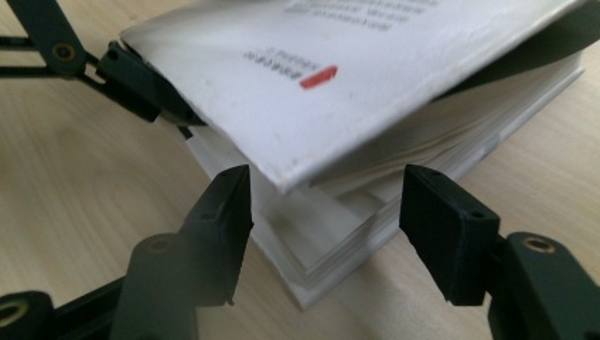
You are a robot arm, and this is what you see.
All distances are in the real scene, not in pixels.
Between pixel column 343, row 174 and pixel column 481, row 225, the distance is 2.9 in.
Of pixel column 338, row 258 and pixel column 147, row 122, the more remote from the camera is pixel column 147, row 122.
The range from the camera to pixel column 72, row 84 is 7.1 in.
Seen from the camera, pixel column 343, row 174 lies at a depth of 5.4 in.
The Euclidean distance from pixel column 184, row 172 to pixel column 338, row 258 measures 3.4 in.
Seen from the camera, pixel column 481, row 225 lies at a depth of 2.7 in.
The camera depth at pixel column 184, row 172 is 6.0 in.
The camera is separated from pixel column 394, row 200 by 5.1 in.
